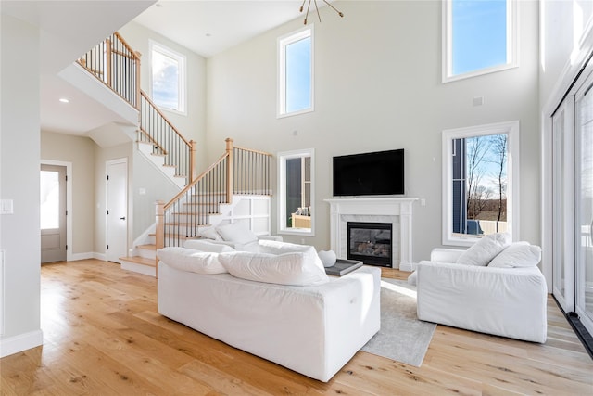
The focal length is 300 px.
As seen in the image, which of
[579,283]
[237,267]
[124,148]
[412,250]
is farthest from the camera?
[124,148]

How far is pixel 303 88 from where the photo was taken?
6777 mm

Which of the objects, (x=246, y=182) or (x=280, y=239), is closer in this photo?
(x=280, y=239)

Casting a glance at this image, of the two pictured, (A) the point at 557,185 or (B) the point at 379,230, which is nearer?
(A) the point at 557,185

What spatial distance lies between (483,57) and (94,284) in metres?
6.89

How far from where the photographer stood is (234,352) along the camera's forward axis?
2.41m

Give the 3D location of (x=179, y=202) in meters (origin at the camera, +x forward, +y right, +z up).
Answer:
(6.50, -2.53, -0.10)

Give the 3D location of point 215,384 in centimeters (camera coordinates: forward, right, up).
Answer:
(199, -54, -123)

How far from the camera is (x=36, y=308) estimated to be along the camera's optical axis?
262 centimetres

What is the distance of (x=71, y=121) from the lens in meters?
5.62

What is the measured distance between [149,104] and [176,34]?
197 centimetres

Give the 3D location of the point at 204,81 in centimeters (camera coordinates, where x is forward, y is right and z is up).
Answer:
(835, -255, 323)

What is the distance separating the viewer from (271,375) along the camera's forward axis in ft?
6.86

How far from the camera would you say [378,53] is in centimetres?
555

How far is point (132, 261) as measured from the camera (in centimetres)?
534

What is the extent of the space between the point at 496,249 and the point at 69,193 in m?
7.79

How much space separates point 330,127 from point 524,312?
4.49 m

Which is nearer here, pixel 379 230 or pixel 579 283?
pixel 579 283

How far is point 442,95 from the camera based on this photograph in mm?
4934

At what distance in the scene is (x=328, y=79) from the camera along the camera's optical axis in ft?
20.3

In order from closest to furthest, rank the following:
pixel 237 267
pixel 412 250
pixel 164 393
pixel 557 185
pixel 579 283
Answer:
pixel 164 393
pixel 237 267
pixel 579 283
pixel 557 185
pixel 412 250

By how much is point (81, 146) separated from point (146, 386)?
6532 mm

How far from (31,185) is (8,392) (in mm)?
1581
